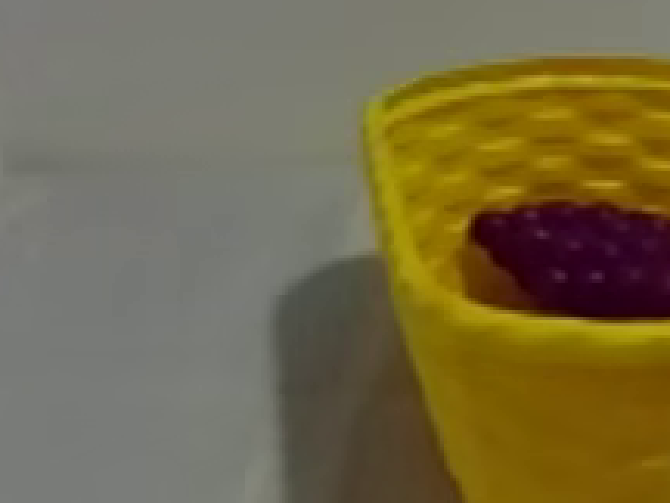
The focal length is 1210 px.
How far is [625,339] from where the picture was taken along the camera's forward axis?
33.0cm

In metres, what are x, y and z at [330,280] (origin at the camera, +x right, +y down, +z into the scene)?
(-0.002, 0.015, 0.606)

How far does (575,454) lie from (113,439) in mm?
228

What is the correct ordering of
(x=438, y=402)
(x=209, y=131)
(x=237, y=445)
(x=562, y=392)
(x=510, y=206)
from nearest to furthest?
(x=562, y=392) → (x=438, y=402) → (x=237, y=445) → (x=510, y=206) → (x=209, y=131)

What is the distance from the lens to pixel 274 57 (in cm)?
72.5

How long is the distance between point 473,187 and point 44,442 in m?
0.226

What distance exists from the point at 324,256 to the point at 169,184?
0.503ft

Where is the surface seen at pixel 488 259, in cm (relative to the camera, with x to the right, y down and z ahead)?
(7.0, 0.3, 54.9)

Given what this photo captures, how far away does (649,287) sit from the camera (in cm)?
49.1

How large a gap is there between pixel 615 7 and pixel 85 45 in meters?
0.326

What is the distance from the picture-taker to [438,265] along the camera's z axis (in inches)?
21.52

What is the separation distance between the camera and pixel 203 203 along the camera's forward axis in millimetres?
706

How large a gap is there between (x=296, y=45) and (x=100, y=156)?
15.1 centimetres

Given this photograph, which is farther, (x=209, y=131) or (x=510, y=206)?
(x=209, y=131)

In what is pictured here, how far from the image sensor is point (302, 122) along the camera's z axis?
73.7 cm

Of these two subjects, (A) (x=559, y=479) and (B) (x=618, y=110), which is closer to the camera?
(A) (x=559, y=479)

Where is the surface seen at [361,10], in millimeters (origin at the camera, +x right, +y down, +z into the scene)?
(14, -142, 703)

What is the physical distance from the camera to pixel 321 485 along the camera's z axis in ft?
1.519

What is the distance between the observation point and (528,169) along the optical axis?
558mm

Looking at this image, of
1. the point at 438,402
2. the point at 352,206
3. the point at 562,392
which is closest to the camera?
the point at 562,392

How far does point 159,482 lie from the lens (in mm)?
478

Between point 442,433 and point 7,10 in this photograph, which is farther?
point 7,10

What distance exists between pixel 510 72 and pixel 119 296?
0.756 feet
